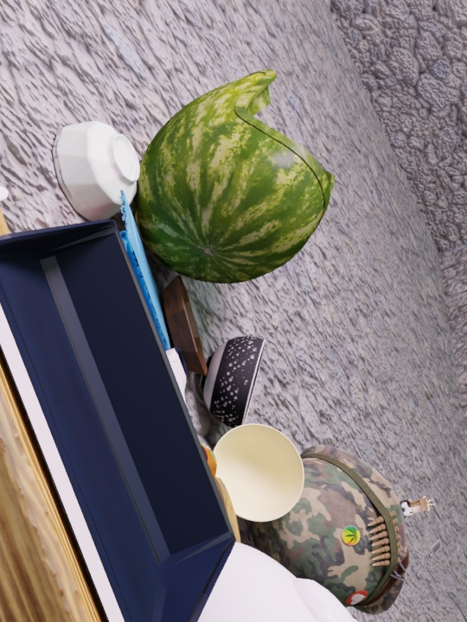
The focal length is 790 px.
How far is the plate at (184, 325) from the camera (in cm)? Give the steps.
Edge pixels: (175, 276), (201, 375)
True size ≈ 12.4 cm
Size in pixels = √((201 - 175)² + (375 - 276)²) = 102 px
Depth = focal length × true size / size in pixels = 790 × 12.4 / 102 = 96.0 cm
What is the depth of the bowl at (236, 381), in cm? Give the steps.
Edge pixels: (248, 335), (223, 424)
True size ≈ 11.9 cm
Size in pixels = √((248 - 223)² + (424 - 335)²) = 92 px
Depth = focal length × true size / size in pixels = 790 × 11.9 / 92 = 102.2 cm
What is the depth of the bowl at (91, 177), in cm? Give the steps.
Edge pixels: (95, 121), (95, 221)
True size ≈ 11.3 cm
Size in pixels = 221 - 121 = 100 px
Depth = focal length × true size / size in pixels = 790 × 11.3 / 100 = 89.3 cm
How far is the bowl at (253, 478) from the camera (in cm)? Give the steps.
Edge pixels: (259, 423), (259, 522)
True size ≈ 12.3 cm
Size in pixels = 522 - 423 = 99 px
Depth = focal length × true size / size in pixels = 790 × 12.3 / 99 = 98.2 cm
